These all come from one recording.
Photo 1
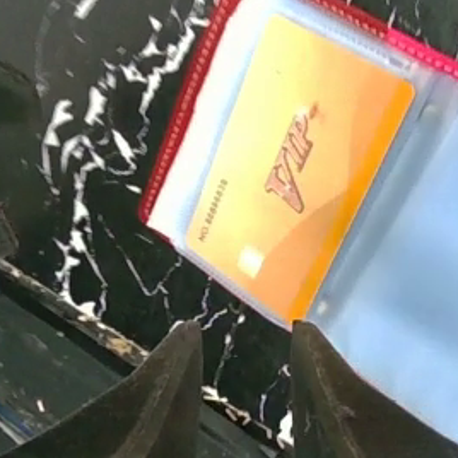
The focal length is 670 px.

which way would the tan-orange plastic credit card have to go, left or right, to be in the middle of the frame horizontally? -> left
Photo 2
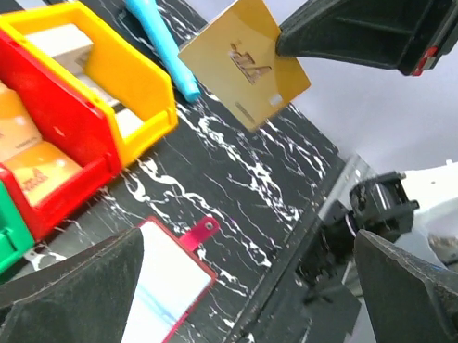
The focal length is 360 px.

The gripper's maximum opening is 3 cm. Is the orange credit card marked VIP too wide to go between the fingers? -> yes
